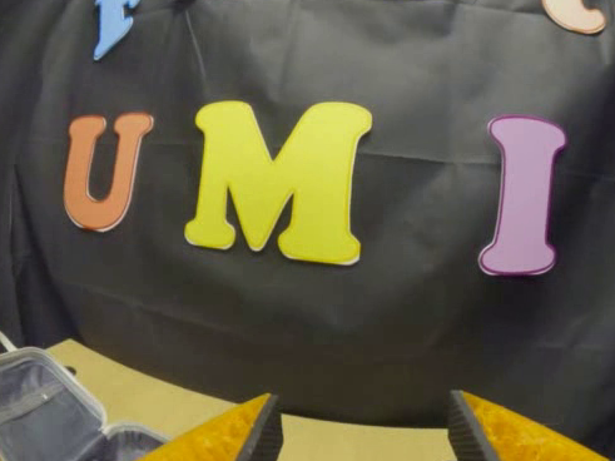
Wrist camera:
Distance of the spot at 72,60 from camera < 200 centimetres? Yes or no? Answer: yes
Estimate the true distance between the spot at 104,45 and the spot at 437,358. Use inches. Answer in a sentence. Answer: The estimated distance from the spot at 437,358 to the spot at 104,45 is 51.1 inches.
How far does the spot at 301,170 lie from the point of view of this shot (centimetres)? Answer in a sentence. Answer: From where the picture was taken, the spot at 301,170 is about 75.3 centimetres away.
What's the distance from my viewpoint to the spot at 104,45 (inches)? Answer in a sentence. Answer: The range from the camera to the spot at 104,45 is 38.0 inches.
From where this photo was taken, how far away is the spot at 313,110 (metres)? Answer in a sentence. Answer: From the viewpoint of this photo, the spot at 313,110 is 0.749 metres away.
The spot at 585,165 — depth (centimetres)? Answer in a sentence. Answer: From the lens, the spot at 585,165 is about 63.4 centimetres away.
